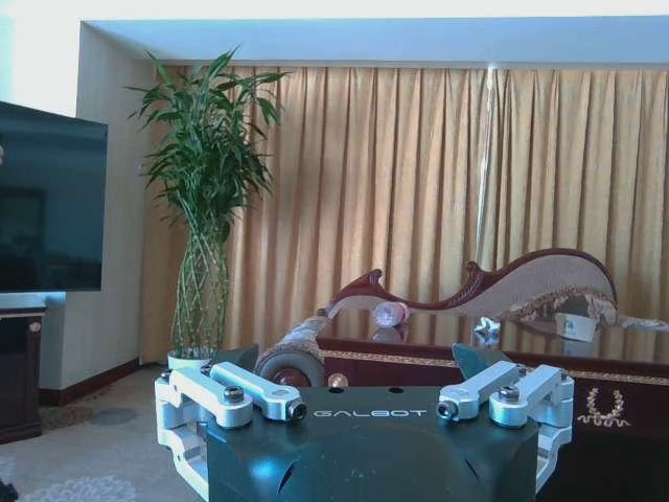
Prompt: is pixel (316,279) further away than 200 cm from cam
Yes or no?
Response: yes

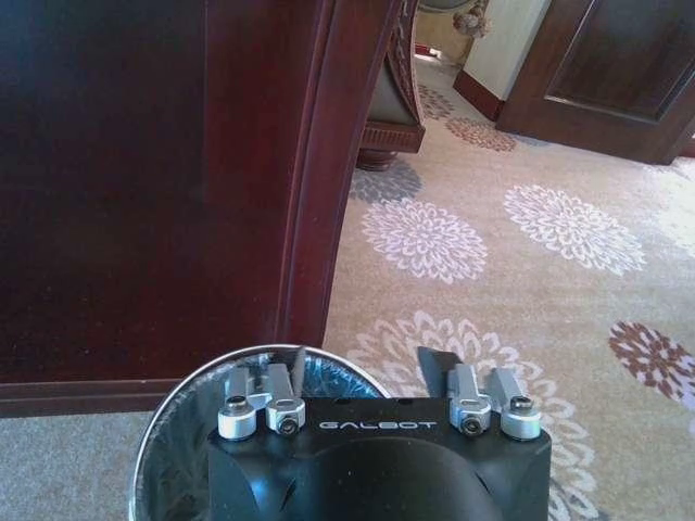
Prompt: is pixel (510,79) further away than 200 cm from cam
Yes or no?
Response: no

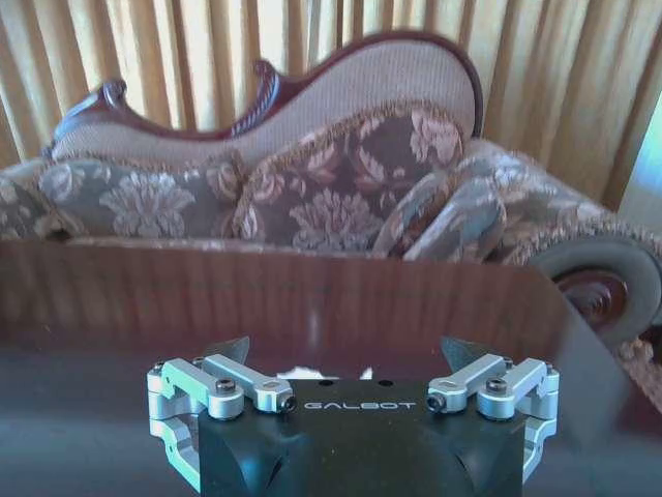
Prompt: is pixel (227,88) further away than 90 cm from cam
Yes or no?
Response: yes

